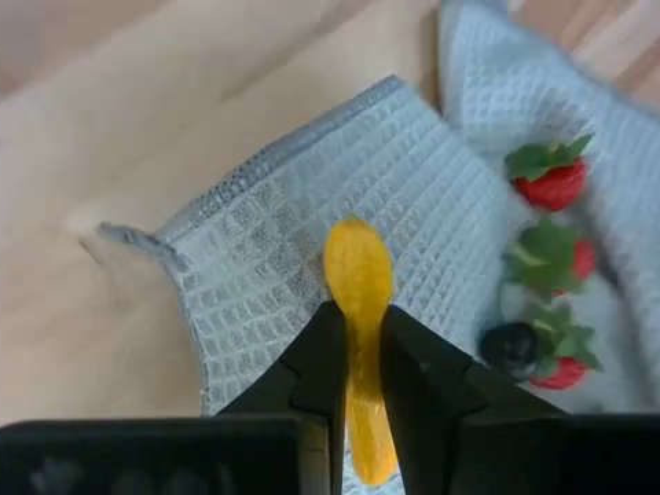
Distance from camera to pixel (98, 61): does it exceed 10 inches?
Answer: No
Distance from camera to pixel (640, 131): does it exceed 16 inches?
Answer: No
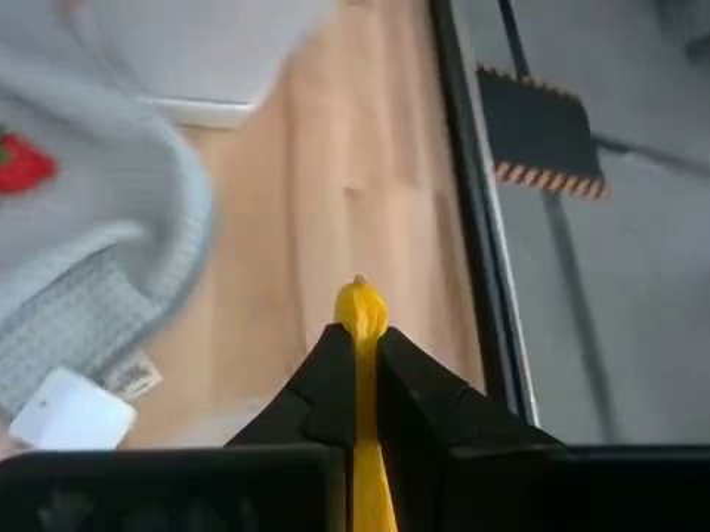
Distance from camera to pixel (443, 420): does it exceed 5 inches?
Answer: No
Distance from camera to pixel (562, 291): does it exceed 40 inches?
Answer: Yes
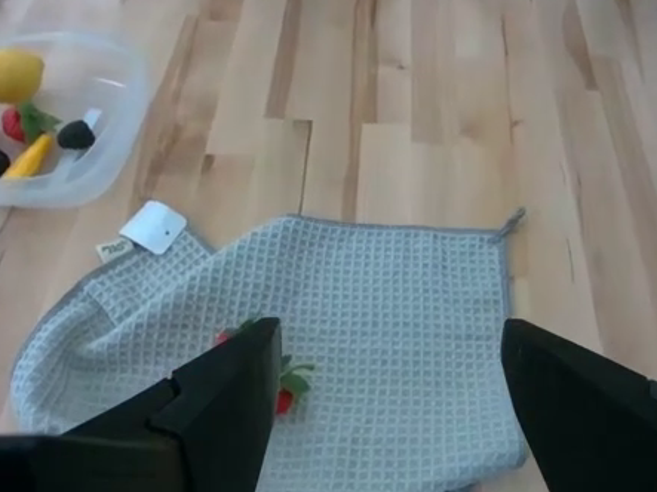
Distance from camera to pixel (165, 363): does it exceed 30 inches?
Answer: No
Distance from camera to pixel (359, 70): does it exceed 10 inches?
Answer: Yes
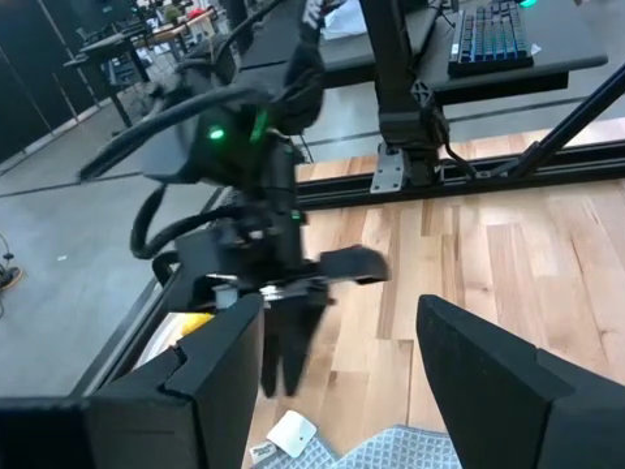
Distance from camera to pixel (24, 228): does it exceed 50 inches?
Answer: Yes
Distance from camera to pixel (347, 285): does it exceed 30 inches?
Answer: No
